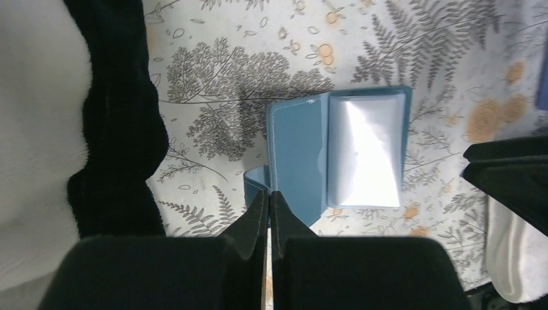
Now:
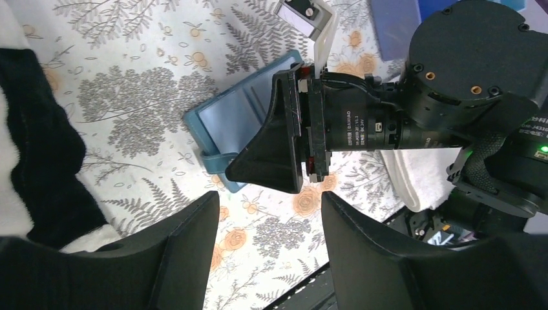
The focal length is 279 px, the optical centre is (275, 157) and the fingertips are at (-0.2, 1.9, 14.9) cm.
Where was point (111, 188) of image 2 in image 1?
[174, 189]
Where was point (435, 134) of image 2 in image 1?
out of view
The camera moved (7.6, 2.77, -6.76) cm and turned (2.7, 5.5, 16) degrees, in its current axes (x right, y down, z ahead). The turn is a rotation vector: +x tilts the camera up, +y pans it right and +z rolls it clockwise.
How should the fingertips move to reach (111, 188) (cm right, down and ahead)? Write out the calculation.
In image 1: (174, 189)
Lens distortion: small
Corrected for the turn = (174, 189) rotated by (-2.7, -5.5, -16) degrees = (157, 236)
Disparity in y = 236 − 188 = 48 px
Pixels from centre = 236 − 157 = 79 px
Depth = (focal length × move down − pixels from centre × move ahead) / disparity = (279 × 2.77 − 79 × (-6.76)) / 48 = (772.83 − (-534.04)) / 48 = 1306.87 / 48 = 27.2 cm
Right of the camera ≈ -16.1 cm
Down from the camera ≈ 3.0 cm
From the fingertips = (right, down, depth) − fingertips = (-16.1, 3.0, 27.2) − (-0.2, 1.9, 14.9) = (-15.9, 1.1, 12.3) cm
Between the fingers? no
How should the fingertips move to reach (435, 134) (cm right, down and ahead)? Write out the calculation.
In image 1: out of view, so can't triangulate
Estimated depth ≈ 20.5 cm
Right of the camera = (x − centre x) × depth / focal length = (435 − 275) × 20.5 / 279 = 11.8 cm
Down from the camera = (y − centre y) × depth / focal length = (134 − 157) × 20.5 / 279 = -1.7 cm
From the fingertips = (right, down, depth) − fingertips = (11.8, -1.7, 20.5) − (-0.2, 1.9, 14.9) = (12.0, -3.6, 5.6) cm
Between the fingers? no
